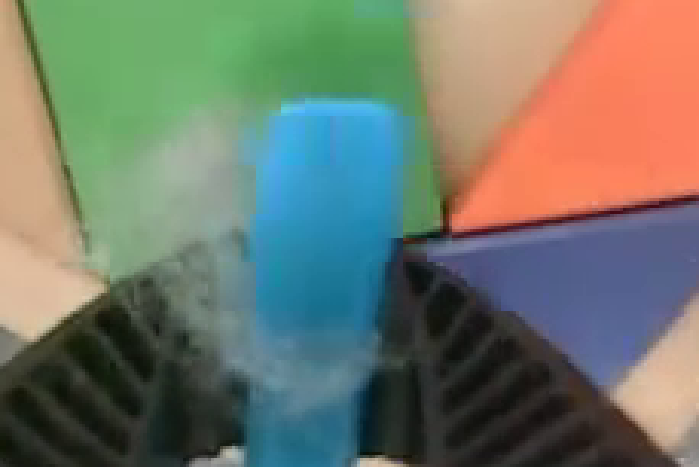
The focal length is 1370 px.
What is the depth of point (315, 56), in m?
0.133
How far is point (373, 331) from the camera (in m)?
0.117
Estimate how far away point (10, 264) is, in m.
0.142
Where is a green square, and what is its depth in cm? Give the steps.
Position in the image: (175, 35)
Edge pixels: (57, 119), (412, 58)
Apparent span = √((412 - 57)² + (119 - 58)²) = 360 px
Actual span ≈ 3.5 cm
Depth = focal length × actual span / apparent span = 1370 × 3.5 / 360 = 13.3 cm
